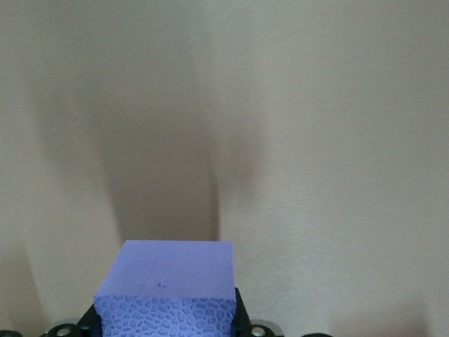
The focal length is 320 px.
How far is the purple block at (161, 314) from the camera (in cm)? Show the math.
Real span ≈ 5.4 cm
Endpoints: (99, 314), (234, 314)
Apparent span = 234 - 99 = 135 px
Distance = focal length · real span / apparent span = 320 · 5.4 / 135 = 12.8 cm
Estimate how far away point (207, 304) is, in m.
0.121
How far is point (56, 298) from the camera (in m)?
0.242
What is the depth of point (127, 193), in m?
0.215
